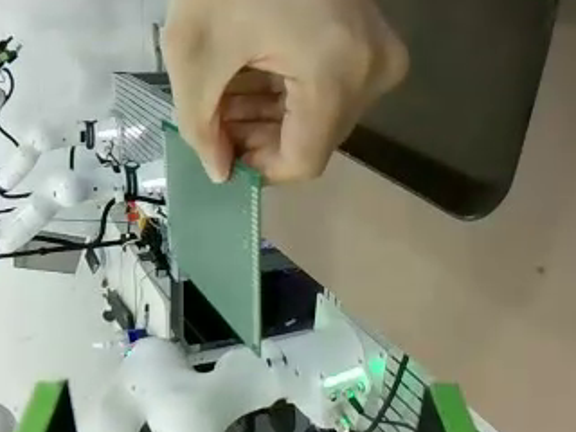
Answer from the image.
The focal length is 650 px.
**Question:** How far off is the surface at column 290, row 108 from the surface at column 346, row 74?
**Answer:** 2.6 cm

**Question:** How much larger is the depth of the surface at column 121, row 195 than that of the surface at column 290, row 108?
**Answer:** 178.8 cm

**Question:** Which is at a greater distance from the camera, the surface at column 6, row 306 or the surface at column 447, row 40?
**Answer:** the surface at column 6, row 306

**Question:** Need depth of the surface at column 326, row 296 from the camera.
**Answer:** 120.2 cm

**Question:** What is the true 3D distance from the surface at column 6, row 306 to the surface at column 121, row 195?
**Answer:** 165.1 cm

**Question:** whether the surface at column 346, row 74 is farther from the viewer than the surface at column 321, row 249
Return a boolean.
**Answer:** false

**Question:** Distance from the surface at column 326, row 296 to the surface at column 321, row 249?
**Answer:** 27.8 cm

